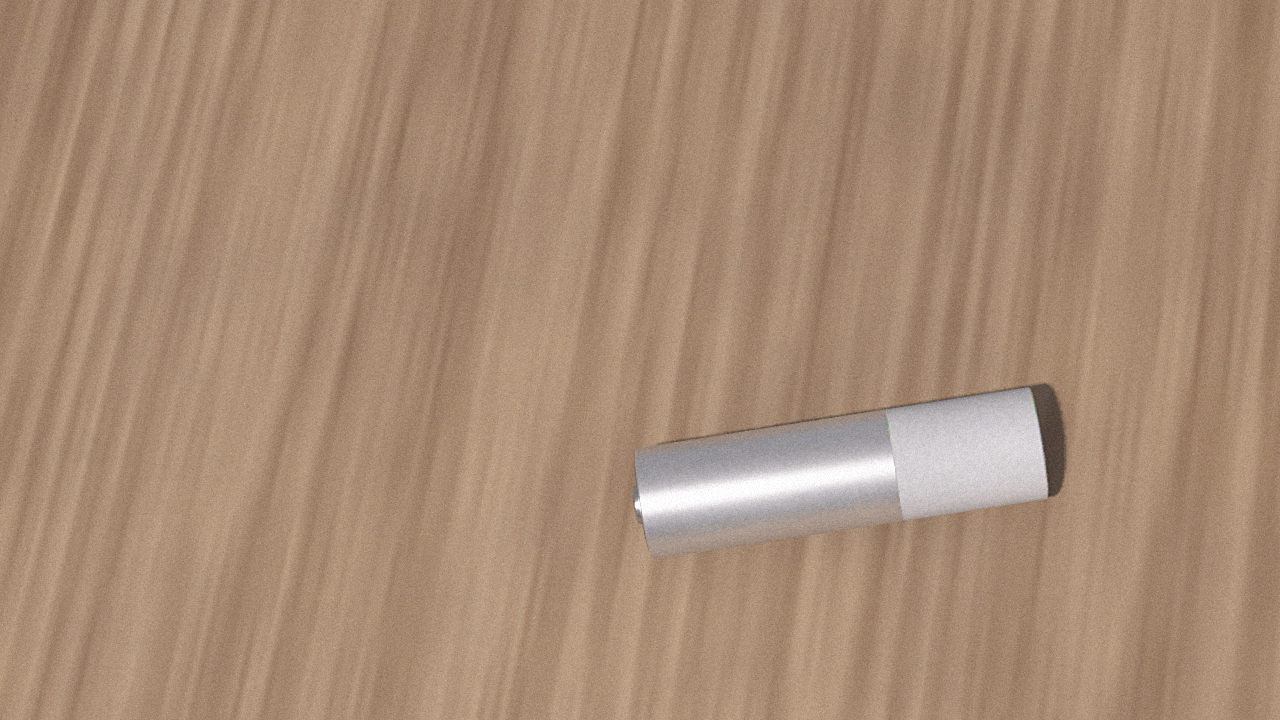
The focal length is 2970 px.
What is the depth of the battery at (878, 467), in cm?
47.5
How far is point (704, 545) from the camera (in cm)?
47.8
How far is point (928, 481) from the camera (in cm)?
47.1
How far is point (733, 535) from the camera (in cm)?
47.6
